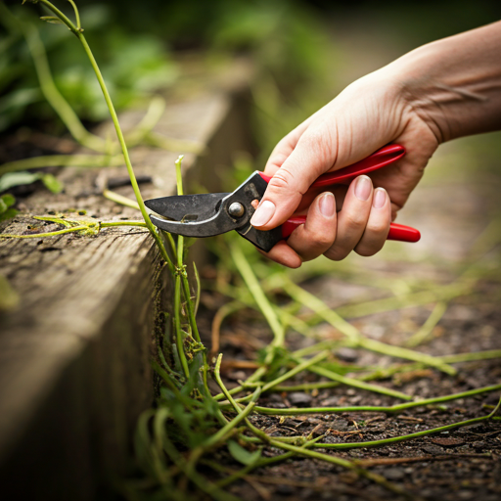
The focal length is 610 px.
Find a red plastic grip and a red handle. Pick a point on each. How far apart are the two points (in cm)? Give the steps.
Red plastic grip: at (392, 234), depth ≈ 46.4 cm
Red handle: at (351, 174), depth ≈ 45.6 cm
Offset in the image plane ≈ 5.5 cm
Depth offset = 46.4 - 45.6 = 0.8 cm
Total distance = √(offset in the image plane² + depth offset²) = √(5.5² + 0.8²) = 5.6 cm
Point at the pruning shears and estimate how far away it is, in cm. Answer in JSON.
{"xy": [245, 204], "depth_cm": 43.4}
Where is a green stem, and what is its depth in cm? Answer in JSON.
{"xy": [300, 449], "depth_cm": 37.4}
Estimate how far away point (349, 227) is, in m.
0.45
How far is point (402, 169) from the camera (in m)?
0.51
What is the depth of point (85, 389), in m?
0.32
